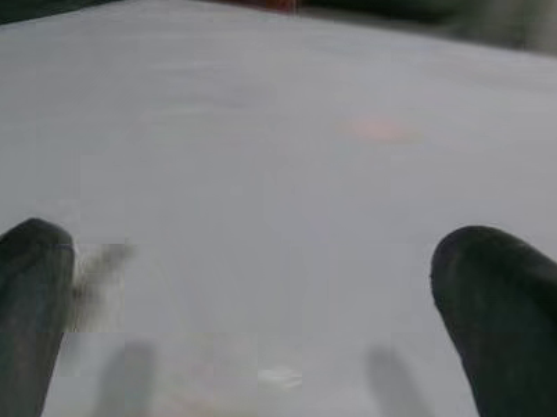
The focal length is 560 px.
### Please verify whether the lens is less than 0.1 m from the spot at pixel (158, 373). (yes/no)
No.

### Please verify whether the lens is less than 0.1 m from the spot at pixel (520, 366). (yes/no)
Yes.

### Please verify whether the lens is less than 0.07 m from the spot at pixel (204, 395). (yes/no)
No.

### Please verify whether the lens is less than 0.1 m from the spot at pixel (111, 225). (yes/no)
No.

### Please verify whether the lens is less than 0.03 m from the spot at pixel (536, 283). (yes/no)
No.

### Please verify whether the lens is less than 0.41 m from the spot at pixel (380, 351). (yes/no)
Yes.

